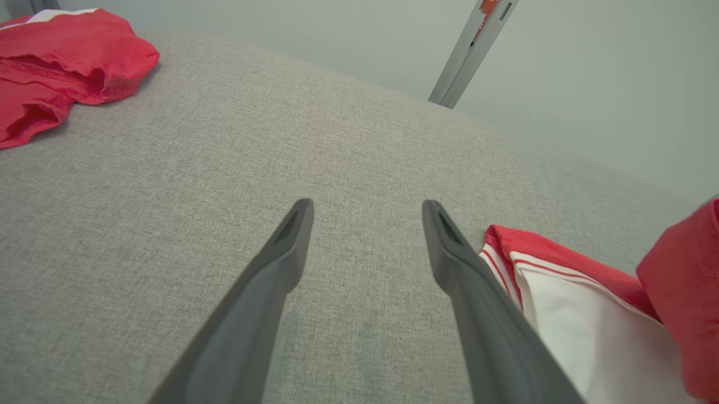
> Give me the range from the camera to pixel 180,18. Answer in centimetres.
roughly 63.6 centimeters
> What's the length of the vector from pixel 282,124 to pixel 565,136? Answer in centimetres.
roughly 82.0 centimeters
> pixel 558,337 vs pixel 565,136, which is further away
pixel 565,136
